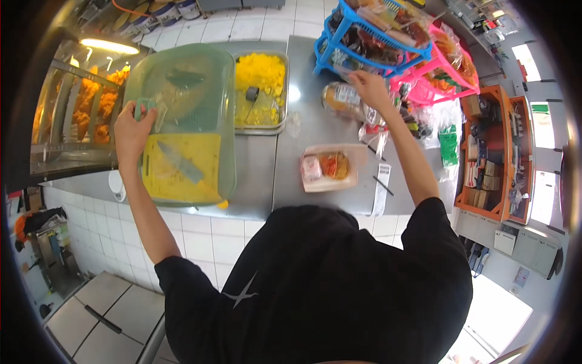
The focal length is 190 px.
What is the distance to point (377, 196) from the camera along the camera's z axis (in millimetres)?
683

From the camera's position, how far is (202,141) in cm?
59.6

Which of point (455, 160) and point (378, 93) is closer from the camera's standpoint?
point (378, 93)

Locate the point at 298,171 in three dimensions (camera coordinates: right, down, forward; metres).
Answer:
(0.026, -0.050, 0.633)

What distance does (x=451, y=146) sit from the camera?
2.207 feet

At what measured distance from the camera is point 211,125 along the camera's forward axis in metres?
0.602

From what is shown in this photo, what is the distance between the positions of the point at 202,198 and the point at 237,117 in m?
0.308

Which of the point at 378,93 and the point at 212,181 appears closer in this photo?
the point at 378,93

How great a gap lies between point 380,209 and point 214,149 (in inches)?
26.39

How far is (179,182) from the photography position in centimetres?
59.7

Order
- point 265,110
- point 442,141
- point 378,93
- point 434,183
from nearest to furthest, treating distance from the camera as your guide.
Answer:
point 434,183 → point 378,93 → point 265,110 → point 442,141

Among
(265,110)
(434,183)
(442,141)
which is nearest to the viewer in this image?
(434,183)

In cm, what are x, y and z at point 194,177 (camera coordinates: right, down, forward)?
(-34.4, -3.3, 60.2)

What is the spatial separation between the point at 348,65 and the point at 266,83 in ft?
1.028

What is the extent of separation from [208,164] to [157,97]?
343 mm

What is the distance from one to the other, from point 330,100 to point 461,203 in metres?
2.470

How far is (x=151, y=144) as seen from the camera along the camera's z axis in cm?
56.9

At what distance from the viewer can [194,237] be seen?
1482mm

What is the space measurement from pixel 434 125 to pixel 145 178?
1.289 metres

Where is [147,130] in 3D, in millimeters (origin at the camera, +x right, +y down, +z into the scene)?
(-254, -100, 247)

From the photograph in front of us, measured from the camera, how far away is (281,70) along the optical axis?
1.804 feet

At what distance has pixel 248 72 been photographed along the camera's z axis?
0.532 meters
